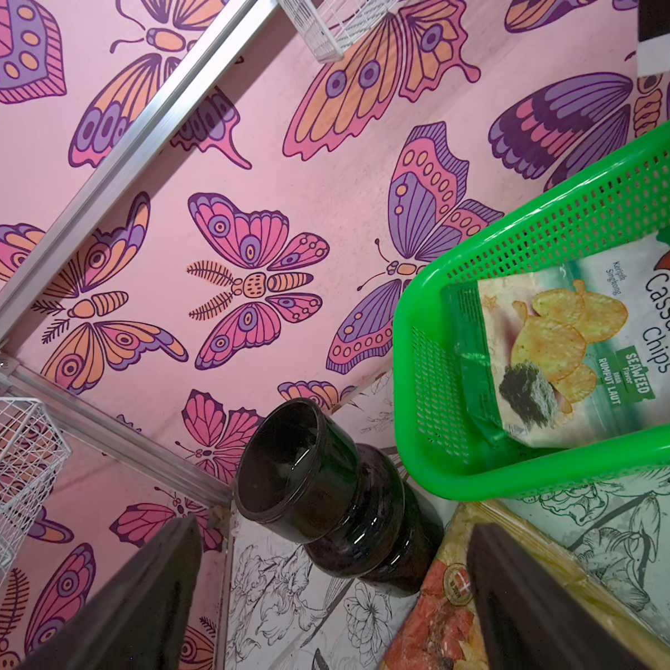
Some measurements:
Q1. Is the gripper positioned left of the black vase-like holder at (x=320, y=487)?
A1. No

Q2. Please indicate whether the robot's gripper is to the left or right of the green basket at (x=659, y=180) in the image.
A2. Left

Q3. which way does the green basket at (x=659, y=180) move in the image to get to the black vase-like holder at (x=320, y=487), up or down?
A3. Down

